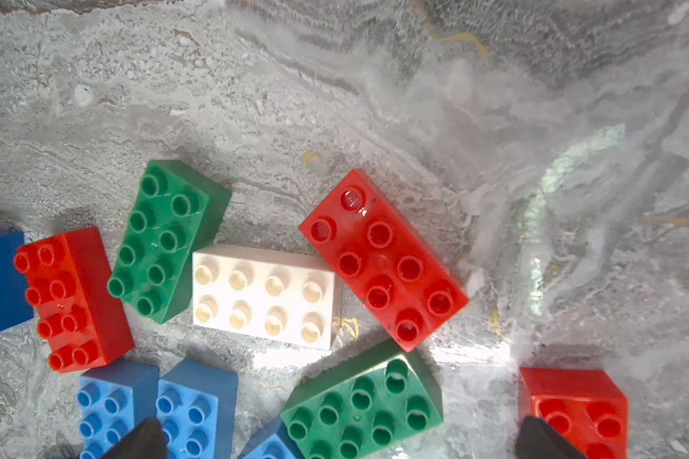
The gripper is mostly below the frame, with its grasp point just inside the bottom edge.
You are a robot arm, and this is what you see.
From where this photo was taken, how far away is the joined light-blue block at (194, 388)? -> 17.1 cm
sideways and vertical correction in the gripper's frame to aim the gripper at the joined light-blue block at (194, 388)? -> 6.8 cm left, 5.0 cm down
